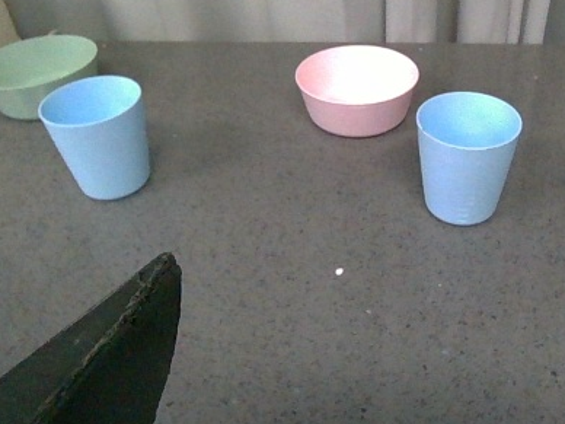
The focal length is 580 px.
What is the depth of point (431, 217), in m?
0.454
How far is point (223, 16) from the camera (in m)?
0.744
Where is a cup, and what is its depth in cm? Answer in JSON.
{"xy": [468, 130], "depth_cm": 46.4}
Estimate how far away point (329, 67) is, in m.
0.616
